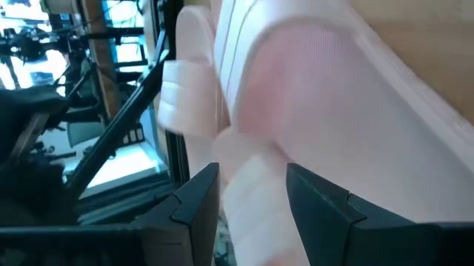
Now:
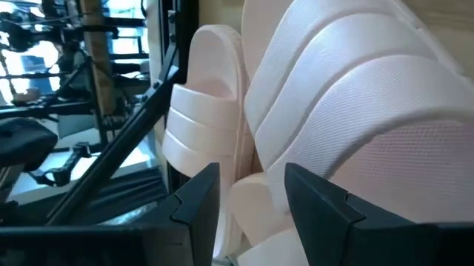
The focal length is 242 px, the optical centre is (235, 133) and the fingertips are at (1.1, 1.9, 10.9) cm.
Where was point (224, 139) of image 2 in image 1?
[205, 99]
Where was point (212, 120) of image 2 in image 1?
[196, 84]
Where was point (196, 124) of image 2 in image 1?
[183, 88]
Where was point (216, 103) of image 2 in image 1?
[197, 69]
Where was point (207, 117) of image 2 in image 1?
[190, 82]
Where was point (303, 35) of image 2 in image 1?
[251, 1]
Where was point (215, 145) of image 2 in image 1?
[199, 105]
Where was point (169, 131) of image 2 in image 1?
[163, 101]
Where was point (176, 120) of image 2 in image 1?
[168, 89]
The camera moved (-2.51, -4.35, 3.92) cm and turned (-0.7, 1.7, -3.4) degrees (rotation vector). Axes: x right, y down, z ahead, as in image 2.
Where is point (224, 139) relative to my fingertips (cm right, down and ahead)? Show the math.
In image 1: (205, 99)
Lens distortion: small
With the camera's turn undone = (205, 99) rotated by (0.7, -1.7, 3.4) degrees = (200, 94)
Shift in y = 94 − 139 = -45 px
Pixels from centre = 94 − 133 = -39 px
Depth = (focal length × move down − pixels from centre × move ahead) / shift = (242 × (-4.35) − (-39) × 3.92) / (-45) = (-1052.7 − (-152.88)) / (-45) = -899.82 / (-45) = 20.0 cm
Right of the camera = (x − centre x) × depth / focal length = (224 − 235) × 20.0 / 242 = -0.9 cm
Down from the camera = (y − centre y) × depth / focal length = (139 − 133) × 20.0 / 242 = 0.5 cm
From the fingertips = (right, down, depth) − fingertips = (-0.9, 0.5, 20.0) − (1.1, 1.9, 10.9) = (-2.0, -1.4, 9.1) cm
Between the fingers? no
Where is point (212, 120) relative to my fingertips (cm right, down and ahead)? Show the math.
In image 1: (196, 84)
Lens distortion: small
With the camera's turn undone = (196, 84) rotated by (0.7, -1.7, 3.4) degrees = (192, 78)
Shift in y = 78 − 120 = -42 px
Pixels from centre = 78 − 133 = -55 px
Depth = (focal length × move down − pixels from centre × move ahead) / shift = (242 × (-4.35) − (-55) × 3.92) / (-42) = (-1052.7 − (-215.6)) / (-42) = -837.1 / (-42) = 19.9 cm
Right of the camera = (x − centre x) × depth / focal length = (212 − 235) × 19.9 / 242 = -1.9 cm
Down from the camera = (y − centre y) × depth / focal length = (120 − 133) × 19.9 / 242 = -1.1 cm
From the fingertips = (right, down, depth) − fingertips = (-1.9, -1.1, 19.9) − (1.1, 1.9, 10.9) = (-3.0, -3.0, 9.0) cm
Between the fingers? no
